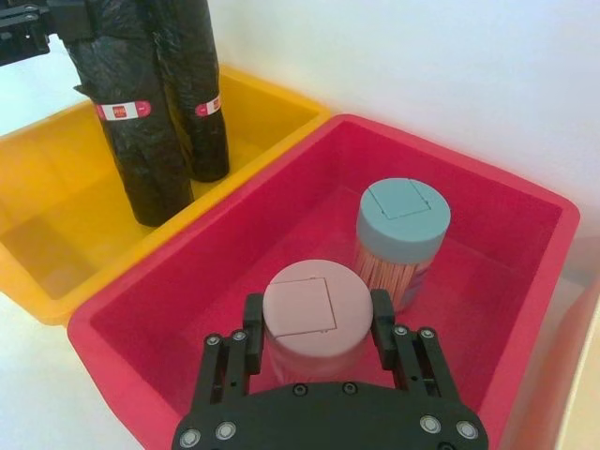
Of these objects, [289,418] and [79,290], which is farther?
[79,290]

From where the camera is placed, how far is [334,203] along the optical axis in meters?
0.319

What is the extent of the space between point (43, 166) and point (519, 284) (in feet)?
1.180

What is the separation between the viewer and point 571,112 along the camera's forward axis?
217mm

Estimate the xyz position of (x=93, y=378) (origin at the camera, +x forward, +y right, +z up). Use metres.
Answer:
(0.154, -0.088, -0.065)

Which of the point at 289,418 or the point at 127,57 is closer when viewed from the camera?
the point at 289,418

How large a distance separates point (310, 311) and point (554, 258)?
0.143m

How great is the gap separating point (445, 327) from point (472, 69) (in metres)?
0.172

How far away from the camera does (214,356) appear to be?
13.3cm

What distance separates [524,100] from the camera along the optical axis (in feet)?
0.756

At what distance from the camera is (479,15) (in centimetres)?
22.0

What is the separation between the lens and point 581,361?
0.153m

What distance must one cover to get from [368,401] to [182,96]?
0.828 ft

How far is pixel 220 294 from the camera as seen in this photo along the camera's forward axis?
0.255 meters

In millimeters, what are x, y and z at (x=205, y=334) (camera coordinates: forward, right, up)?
(238, -62, -71)

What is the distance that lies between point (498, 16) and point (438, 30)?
0.037 m

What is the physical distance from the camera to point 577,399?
14.4 cm

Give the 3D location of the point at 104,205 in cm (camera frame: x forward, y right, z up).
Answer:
(31.6, -17.0, 1.7)

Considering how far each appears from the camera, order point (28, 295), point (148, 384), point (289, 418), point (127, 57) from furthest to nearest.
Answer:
point (127, 57), point (28, 295), point (148, 384), point (289, 418)

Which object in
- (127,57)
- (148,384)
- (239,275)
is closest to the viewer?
(148,384)

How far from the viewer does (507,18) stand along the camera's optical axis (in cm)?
21.2

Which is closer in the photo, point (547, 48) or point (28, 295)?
point (28, 295)

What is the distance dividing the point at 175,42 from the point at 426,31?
0.168 metres
